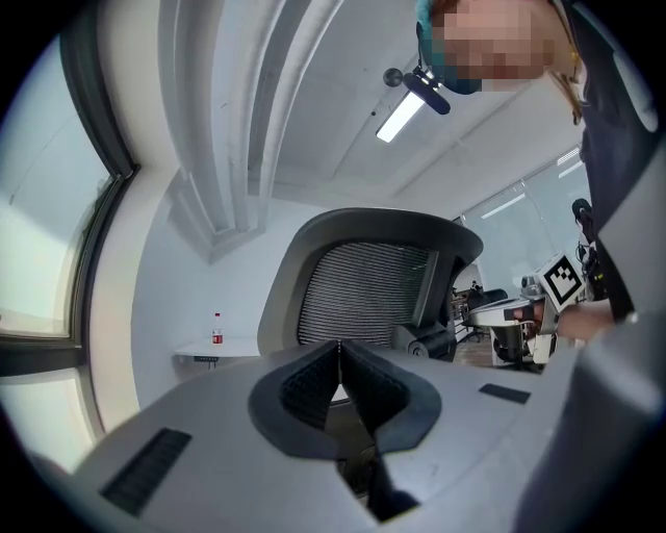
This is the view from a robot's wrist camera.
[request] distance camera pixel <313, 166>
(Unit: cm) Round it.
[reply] about 230 cm
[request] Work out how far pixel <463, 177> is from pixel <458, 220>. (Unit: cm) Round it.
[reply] about 76 cm
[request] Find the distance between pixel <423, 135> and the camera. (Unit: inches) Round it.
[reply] about 74 in
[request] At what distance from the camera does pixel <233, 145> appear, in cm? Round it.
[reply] about 69 cm
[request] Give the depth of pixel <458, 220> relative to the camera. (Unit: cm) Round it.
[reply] about 231 cm
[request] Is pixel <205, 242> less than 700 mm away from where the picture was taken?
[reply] no
